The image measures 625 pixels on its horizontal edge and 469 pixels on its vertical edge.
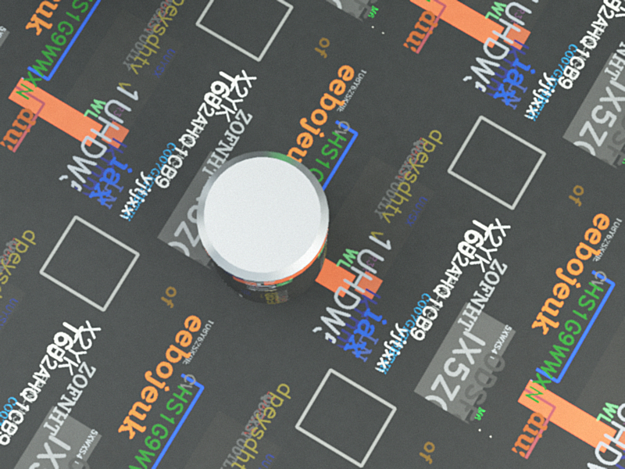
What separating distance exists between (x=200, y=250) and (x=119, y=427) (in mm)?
111

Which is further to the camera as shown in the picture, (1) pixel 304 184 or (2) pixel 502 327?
(2) pixel 502 327

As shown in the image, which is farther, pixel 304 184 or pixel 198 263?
pixel 198 263

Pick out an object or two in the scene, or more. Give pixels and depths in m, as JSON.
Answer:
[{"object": "can", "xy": [264, 226], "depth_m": 0.722}]

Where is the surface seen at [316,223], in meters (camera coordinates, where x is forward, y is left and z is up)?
(0.722, -0.002, 0.005)

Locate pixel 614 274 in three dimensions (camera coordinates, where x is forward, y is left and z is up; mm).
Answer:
(842, -175, -23)

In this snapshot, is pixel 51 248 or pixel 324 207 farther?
pixel 51 248

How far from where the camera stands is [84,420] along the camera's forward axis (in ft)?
2.721

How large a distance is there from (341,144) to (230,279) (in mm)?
136

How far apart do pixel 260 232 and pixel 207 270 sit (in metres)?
0.127

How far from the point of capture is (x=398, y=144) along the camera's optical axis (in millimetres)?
853

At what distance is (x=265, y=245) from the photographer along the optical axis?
0.721 metres

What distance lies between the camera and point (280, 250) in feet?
2.364

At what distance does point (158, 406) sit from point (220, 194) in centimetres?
16.4

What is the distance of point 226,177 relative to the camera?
0.726 metres

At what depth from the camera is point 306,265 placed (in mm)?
726

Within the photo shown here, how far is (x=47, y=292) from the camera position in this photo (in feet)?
2.756

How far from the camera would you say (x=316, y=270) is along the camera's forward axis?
2.619 ft
